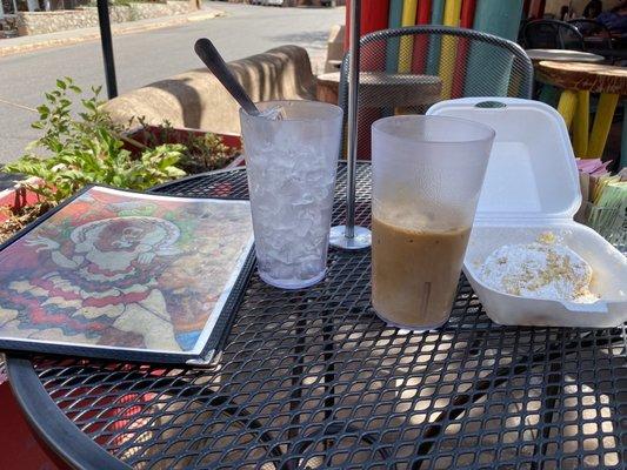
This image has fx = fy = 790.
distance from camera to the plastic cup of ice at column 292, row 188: 610 millimetres
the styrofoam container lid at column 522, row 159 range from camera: 697 millimetres
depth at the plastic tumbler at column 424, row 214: 582 millimetres
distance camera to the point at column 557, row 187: 687 millimetres
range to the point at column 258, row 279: 649 millimetres
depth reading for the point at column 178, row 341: 573 millimetres
